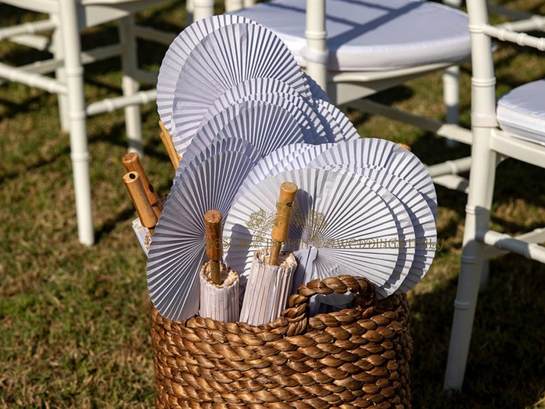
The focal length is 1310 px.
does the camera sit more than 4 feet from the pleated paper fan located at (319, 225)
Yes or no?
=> Yes
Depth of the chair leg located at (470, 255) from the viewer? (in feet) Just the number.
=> 7.6
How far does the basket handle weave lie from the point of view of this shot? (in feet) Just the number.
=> 5.5
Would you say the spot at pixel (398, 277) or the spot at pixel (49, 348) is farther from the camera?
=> spot at pixel (49, 348)
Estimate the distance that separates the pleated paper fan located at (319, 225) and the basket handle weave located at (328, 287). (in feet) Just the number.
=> 0.3
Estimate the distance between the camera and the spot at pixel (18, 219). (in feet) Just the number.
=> 10.3
